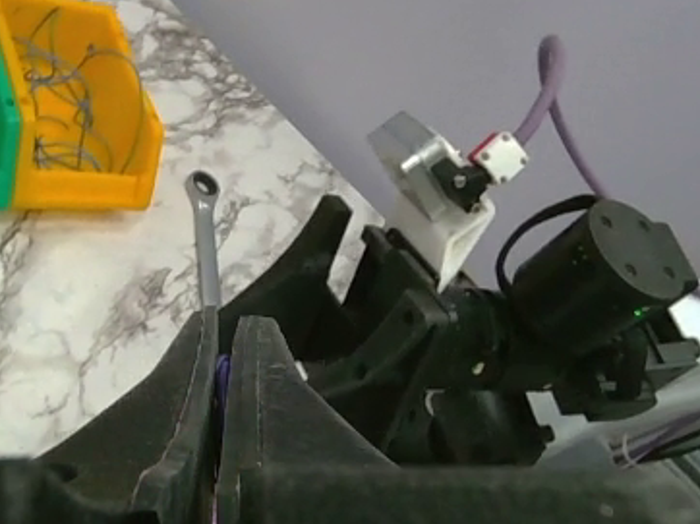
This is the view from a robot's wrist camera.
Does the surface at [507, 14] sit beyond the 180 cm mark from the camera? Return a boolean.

false

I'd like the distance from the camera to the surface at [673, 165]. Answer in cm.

I'd say 77.8 cm.

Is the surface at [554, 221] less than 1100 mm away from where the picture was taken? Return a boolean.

true

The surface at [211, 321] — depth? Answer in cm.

Close to 13.4 cm.

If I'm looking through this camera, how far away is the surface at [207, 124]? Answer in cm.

It's roughly 76.6 cm from the lens.

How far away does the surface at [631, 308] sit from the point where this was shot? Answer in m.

That's 0.375 m.

